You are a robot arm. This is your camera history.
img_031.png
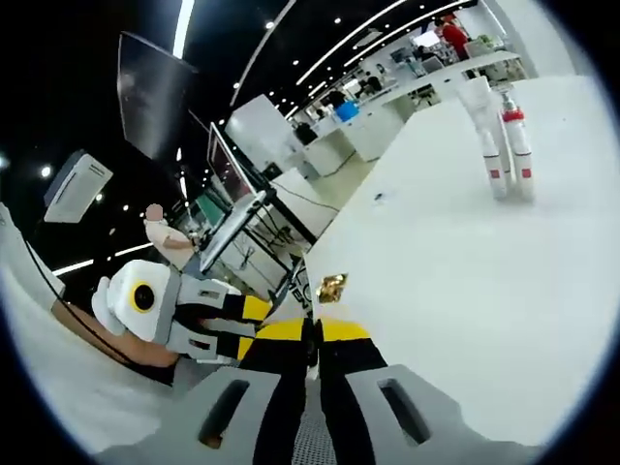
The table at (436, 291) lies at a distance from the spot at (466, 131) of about 50.4 cm.
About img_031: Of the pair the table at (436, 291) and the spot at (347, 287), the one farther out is the spot at (347, 287).
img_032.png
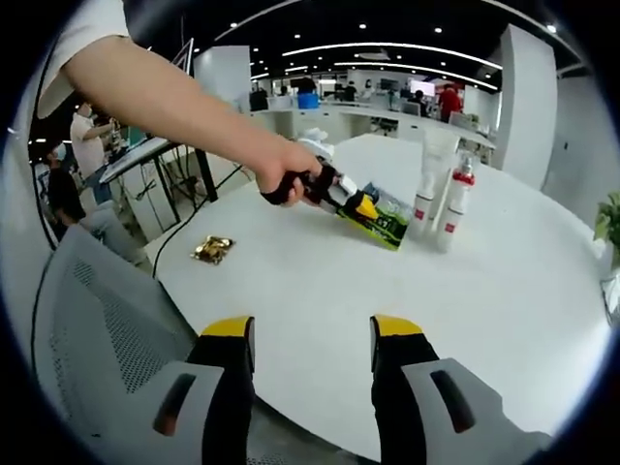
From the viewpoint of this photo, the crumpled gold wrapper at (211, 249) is 31.9 cm away.
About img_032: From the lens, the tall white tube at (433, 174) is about 26.3 cm away.
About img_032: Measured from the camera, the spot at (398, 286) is 25.0 cm away.
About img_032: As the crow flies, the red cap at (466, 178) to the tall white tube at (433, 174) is 5.4 cm.
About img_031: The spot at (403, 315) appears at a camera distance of 22.6 cm.
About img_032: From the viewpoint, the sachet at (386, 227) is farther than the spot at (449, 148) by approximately 8.7 cm.
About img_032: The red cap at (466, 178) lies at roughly 23.2 cm from the camera.
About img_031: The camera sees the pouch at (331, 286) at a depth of 36.5 cm.
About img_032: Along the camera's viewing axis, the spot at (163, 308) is 21.6 cm out.
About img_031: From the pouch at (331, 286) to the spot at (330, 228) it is 21.0 cm.
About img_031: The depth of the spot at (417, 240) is 30.4 cm.
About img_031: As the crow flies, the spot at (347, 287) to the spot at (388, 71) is 571.2 cm.
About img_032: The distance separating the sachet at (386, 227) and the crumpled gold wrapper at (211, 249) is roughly 29.7 cm.
